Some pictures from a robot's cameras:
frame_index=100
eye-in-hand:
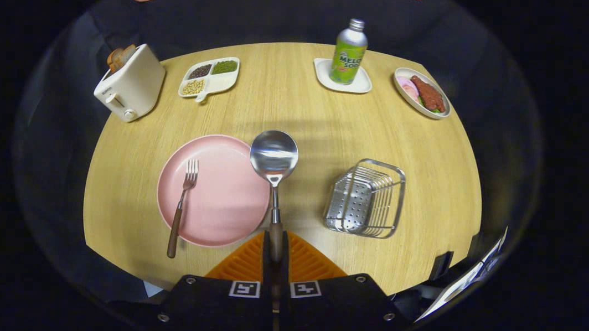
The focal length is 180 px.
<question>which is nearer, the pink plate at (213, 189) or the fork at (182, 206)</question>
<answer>the fork</answer>
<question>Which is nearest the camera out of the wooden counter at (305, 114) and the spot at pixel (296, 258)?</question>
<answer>the spot at pixel (296, 258)</answer>
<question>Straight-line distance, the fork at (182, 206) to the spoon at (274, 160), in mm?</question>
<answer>198mm</answer>
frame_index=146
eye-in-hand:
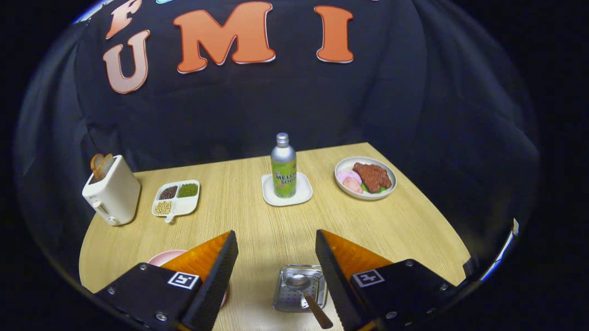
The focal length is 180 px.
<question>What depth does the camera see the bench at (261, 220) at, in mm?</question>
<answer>427mm</answer>
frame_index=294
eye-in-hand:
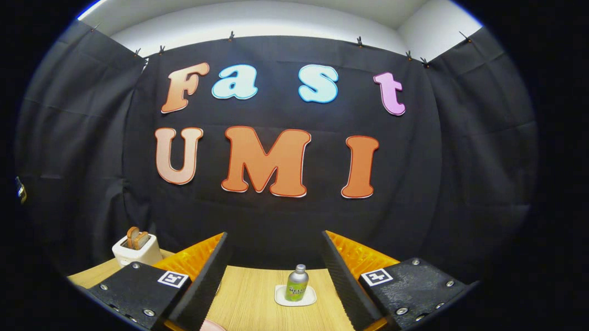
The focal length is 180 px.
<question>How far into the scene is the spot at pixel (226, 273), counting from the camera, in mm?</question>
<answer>571mm</answer>
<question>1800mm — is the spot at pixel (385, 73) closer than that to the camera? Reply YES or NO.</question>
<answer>YES</answer>
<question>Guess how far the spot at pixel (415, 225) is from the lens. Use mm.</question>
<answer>767mm</answer>
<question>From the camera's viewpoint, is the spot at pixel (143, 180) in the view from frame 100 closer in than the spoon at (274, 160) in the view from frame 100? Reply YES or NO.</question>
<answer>NO</answer>
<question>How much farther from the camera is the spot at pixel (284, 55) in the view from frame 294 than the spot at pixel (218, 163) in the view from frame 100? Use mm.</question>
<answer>439mm</answer>
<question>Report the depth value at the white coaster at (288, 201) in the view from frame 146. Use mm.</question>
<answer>476mm</answer>
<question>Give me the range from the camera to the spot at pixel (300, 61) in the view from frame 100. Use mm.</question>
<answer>422mm</answer>
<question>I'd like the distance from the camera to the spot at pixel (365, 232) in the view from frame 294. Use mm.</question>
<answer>763mm</answer>
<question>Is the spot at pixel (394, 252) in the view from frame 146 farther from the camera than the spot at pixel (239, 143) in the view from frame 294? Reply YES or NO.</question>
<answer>NO</answer>
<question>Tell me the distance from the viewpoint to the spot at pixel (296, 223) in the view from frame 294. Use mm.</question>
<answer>746mm</answer>
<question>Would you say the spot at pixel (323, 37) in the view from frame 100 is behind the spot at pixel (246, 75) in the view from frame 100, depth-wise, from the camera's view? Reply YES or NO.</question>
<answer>YES</answer>
